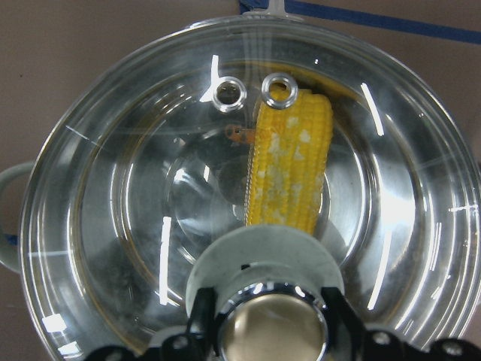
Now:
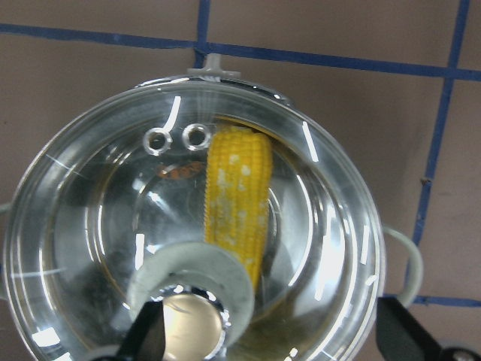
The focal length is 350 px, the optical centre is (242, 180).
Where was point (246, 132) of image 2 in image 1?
[308, 92]
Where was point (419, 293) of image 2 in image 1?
hidden
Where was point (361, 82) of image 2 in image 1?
[422, 48]
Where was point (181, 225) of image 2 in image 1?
[215, 200]
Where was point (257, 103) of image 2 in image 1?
[337, 51]
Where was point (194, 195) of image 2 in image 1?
[231, 167]
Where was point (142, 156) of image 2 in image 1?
[177, 119]
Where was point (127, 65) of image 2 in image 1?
[159, 16]
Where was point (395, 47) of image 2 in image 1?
[463, 10]
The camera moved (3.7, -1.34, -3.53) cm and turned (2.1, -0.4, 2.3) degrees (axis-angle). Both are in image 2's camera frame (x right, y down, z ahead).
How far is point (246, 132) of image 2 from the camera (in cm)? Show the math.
Match in image 1: (308, 92)
Lens distortion: small
Corrected for the turn = (308, 92) rotated by (-2.1, 0.4, -2.3) degrees = (307, 103)
Shift in x = 307 - 246 = 61 px
Pixels from centre = 307 - 242 = 65 px
Depth = (focal length * move right - pixels from centre * move ahead) / shift = (350 * 3.7 - 65 * (-3.53)) / 61 = (1295 - (-229.45)) / 61 = 1524.45 / 61 = 25.0 cm
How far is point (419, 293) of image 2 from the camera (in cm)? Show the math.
Match in image 1: hidden, so can't triangulate
Depth ~ 37.9 cm
